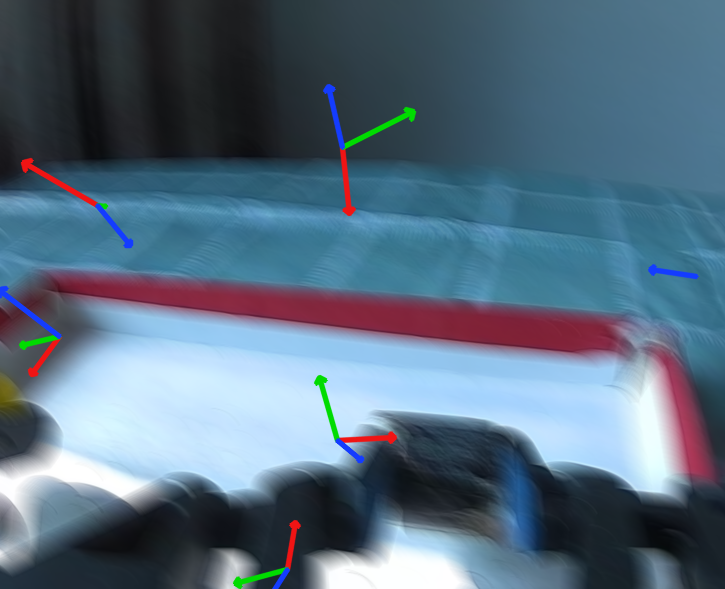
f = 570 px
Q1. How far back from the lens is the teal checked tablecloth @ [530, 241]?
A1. approx. 0.392 m

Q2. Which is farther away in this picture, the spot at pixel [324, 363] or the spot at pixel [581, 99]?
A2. the spot at pixel [581, 99]

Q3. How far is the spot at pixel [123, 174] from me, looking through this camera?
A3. approx. 0.609 m

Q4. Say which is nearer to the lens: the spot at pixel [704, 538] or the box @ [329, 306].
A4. the spot at pixel [704, 538]

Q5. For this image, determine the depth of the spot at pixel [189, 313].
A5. approx. 0.284 m

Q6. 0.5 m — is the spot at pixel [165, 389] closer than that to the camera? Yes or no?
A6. yes

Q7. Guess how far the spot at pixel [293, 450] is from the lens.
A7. approx. 0.223 m

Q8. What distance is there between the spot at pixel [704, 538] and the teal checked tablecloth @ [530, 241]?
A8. approx. 0.343 m

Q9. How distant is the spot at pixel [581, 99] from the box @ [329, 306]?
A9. approx. 0.855 m

